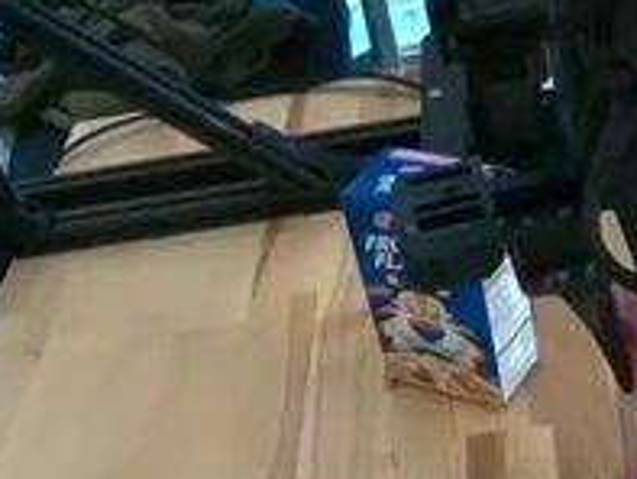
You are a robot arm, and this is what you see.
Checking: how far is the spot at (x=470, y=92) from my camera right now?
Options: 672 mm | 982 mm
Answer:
672 mm
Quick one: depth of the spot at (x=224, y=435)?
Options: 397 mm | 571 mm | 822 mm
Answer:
571 mm
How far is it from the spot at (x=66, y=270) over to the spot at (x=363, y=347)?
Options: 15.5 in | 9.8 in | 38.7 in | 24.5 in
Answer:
9.8 in
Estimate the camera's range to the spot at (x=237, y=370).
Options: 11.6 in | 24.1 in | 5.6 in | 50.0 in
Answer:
24.1 in
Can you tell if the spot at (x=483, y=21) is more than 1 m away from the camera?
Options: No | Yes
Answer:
No
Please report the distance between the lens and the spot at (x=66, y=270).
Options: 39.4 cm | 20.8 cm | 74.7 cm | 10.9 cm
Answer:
74.7 cm
